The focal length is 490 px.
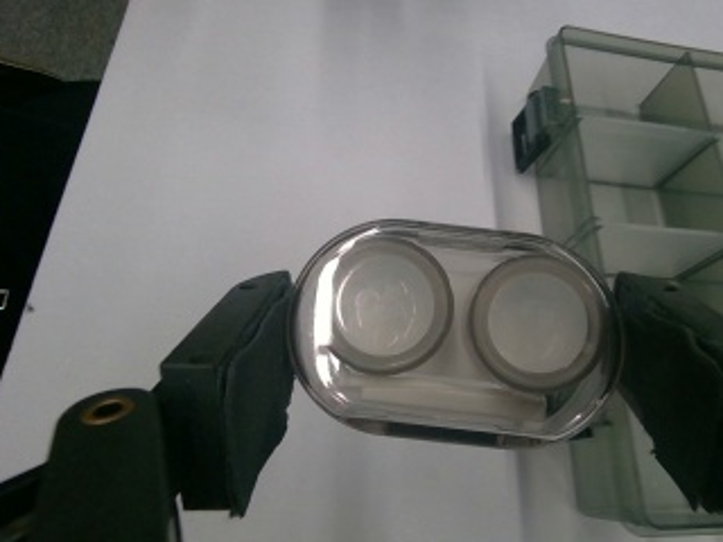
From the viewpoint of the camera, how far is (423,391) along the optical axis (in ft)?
0.265

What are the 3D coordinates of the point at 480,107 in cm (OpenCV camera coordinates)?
(5.9, -8.1, 23.8)

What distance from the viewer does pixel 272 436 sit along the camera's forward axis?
0.275 ft

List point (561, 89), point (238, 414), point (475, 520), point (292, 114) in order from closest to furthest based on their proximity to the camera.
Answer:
point (238, 414) < point (475, 520) < point (561, 89) < point (292, 114)

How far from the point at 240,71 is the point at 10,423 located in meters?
0.164

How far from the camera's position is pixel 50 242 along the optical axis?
190mm

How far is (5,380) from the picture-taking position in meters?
0.171

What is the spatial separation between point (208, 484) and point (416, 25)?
24.8cm

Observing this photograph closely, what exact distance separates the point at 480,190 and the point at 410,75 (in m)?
0.070

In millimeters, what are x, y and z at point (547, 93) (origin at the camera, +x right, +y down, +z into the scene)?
(78, -75, 199)

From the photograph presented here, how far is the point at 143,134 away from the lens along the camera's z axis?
0.696ft

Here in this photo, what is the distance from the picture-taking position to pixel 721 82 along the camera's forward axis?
0.219 m

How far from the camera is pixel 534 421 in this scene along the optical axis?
7.9cm

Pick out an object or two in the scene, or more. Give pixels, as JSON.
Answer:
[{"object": "clear oval case", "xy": [455, 328]}]

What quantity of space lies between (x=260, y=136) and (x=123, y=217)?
0.211 ft

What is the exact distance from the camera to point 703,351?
65 mm

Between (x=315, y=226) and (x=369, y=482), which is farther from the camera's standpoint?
(x=315, y=226)

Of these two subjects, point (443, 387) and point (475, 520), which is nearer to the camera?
point (443, 387)
